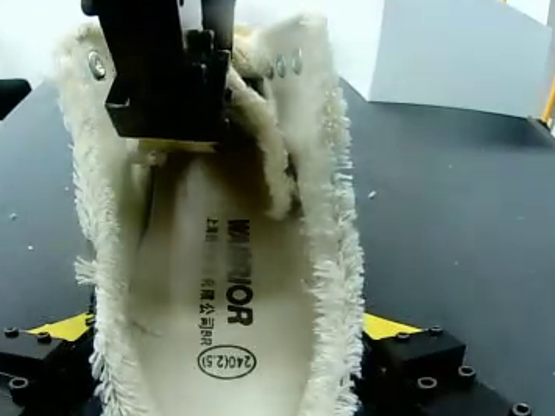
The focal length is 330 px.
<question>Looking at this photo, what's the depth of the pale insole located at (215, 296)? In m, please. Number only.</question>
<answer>0.109</answer>
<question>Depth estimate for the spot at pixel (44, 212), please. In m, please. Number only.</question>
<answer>0.154</answer>
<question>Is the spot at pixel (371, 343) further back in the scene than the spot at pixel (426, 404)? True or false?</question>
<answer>true</answer>
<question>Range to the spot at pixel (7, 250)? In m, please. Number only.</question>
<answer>0.130</answer>
